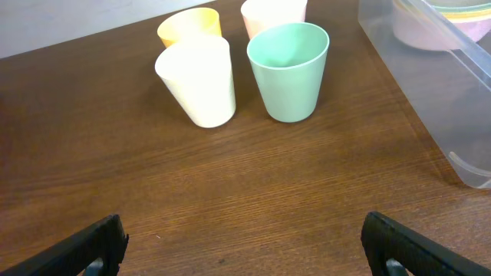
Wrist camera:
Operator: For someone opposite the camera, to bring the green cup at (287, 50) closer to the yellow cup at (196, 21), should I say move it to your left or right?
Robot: Right
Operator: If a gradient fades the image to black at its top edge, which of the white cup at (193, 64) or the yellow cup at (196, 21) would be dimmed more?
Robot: The yellow cup
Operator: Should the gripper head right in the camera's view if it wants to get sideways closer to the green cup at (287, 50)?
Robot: Yes
